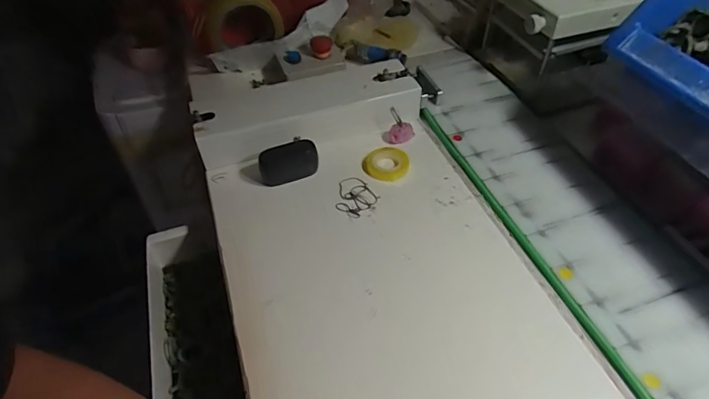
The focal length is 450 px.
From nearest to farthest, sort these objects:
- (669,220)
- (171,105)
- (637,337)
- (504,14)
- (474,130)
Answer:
(637,337) → (669,220) → (474,130) → (504,14) → (171,105)

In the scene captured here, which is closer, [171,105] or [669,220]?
[669,220]

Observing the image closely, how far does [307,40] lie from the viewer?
1.996ft

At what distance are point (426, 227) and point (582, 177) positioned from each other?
176 mm

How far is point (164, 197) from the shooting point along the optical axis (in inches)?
32.55

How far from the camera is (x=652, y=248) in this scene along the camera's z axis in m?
0.399

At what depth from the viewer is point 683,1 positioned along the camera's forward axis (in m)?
0.373

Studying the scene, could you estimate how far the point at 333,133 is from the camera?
1.706ft

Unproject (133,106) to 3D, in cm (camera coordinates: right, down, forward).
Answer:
(-35.0, -14.7, 70.8)

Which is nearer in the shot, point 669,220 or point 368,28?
point 669,220

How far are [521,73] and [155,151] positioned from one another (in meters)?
0.568

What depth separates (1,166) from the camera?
149.2 centimetres

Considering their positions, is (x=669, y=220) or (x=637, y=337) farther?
(x=669, y=220)

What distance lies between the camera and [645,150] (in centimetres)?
43.7

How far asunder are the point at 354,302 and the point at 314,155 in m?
0.157

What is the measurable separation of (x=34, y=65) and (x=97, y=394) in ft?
4.259

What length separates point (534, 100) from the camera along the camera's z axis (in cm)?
55.4

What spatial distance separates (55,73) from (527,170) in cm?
133.5

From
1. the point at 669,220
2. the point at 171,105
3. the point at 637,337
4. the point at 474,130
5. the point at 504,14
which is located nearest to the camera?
the point at 637,337

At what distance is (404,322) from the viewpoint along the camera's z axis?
0.482 meters

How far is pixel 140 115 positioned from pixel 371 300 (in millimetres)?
487

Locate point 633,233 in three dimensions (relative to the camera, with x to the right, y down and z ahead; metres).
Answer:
(0.256, 0.031, 0.410)

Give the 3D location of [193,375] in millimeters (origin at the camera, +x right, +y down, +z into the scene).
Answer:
(-155, 169, 431)
